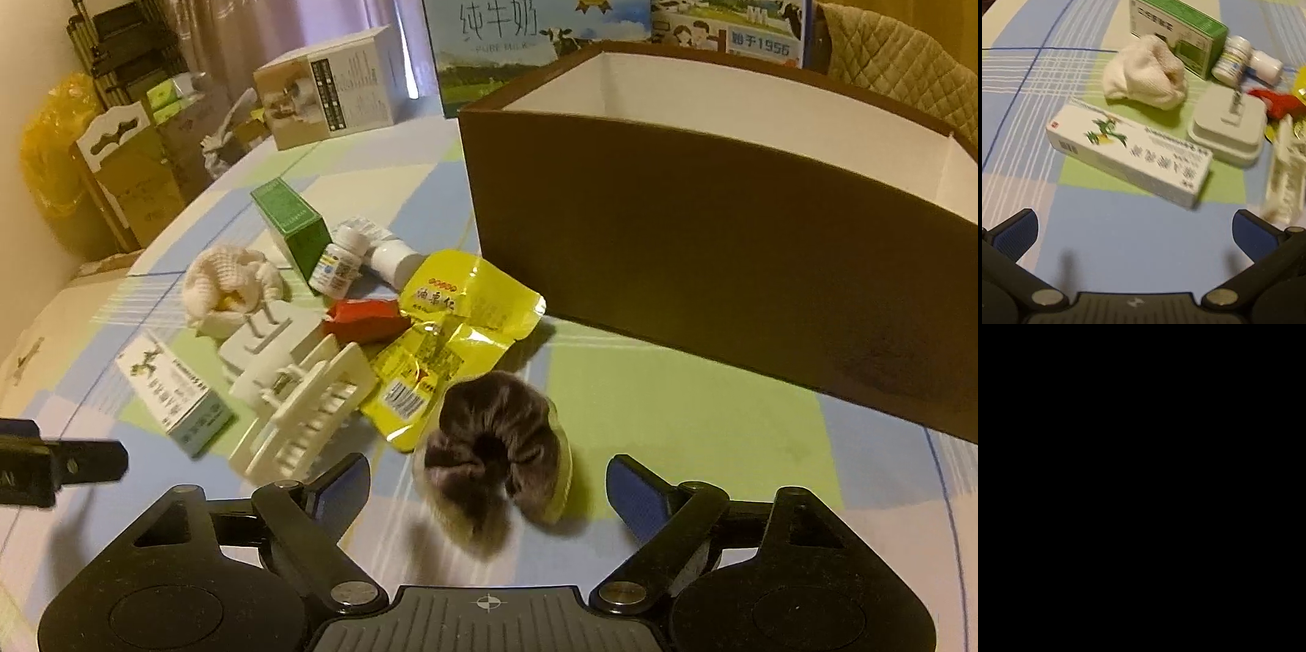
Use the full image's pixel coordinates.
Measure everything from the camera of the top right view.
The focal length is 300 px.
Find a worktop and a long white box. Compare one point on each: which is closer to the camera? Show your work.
Worktop: pixel (1015, 108), depth ≈ 27.9 cm
Long white box: pixel (1129, 155), depth ≈ 21.3 cm
Comparison: 21.3 < 27.9
Closer: long white box
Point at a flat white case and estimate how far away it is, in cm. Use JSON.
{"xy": [1228, 121], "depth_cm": 22.8}
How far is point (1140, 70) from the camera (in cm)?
23.8
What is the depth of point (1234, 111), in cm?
23.3
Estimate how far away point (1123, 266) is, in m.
0.191
